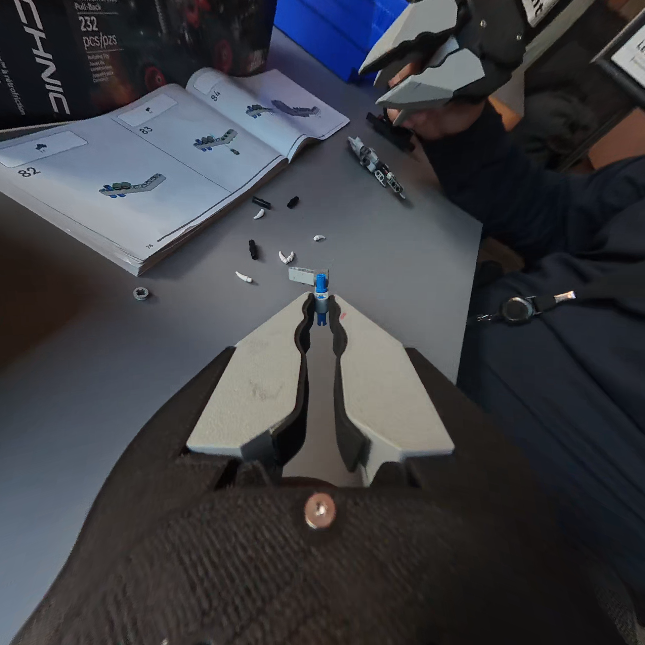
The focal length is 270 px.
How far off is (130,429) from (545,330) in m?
0.359

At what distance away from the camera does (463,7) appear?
0.216 metres

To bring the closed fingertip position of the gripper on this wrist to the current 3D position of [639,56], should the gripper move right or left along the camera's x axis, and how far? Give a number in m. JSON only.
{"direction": "right", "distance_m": 0.630}

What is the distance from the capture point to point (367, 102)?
1.522ft

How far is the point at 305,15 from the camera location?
0.438 meters

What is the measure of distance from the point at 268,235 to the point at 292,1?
0.488 m

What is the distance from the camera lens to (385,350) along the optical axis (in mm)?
94

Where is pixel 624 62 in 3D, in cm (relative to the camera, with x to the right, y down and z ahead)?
(61.4, -52.9, 55.0)

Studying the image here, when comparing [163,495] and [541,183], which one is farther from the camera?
[541,183]

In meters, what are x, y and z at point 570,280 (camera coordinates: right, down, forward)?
(0.276, -0.047, 0.301)

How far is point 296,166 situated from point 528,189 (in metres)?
0.323

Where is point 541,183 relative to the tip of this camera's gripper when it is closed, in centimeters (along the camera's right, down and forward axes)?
(30.4, -17.8, 22.3)

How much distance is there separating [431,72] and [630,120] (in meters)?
5.530

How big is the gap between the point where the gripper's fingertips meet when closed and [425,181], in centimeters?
35.0

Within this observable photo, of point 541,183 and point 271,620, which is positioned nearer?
point 271,620

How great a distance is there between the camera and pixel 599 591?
222 millimetres

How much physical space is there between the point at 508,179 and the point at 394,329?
1.020 feet

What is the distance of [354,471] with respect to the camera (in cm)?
15.8

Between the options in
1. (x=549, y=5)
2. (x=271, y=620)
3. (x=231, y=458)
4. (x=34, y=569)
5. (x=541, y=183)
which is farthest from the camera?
(x=541, y=183)

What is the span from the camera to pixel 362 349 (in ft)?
0.309

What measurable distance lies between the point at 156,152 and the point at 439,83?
22.8cm

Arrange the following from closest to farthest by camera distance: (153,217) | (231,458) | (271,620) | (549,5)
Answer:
(271,620)
(231,458)
(153,217)
(549,5)

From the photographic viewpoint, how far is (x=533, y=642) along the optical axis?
0.037 meters

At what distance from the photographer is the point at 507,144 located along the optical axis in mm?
350

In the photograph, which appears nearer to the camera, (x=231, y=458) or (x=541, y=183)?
(x=231, y=458)

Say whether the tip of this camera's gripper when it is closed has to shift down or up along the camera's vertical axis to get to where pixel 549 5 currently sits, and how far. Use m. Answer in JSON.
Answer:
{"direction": "up", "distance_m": 0.231}

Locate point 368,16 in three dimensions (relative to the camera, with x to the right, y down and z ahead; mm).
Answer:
(68, -448, 396)
